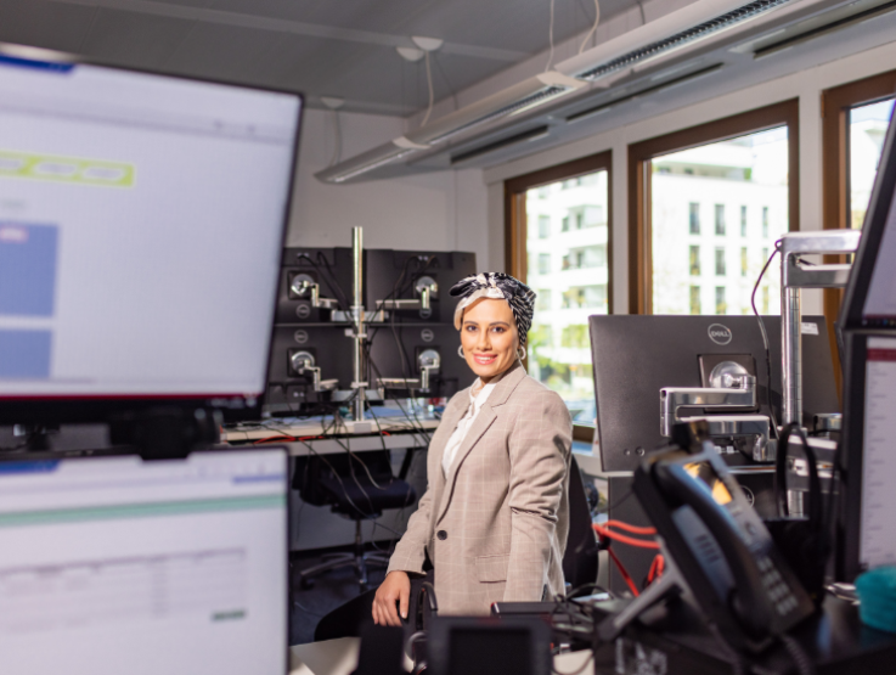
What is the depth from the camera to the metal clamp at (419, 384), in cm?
355.7
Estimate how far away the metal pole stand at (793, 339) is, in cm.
118.5
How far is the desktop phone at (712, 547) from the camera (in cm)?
70.4
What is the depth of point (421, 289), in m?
3.53
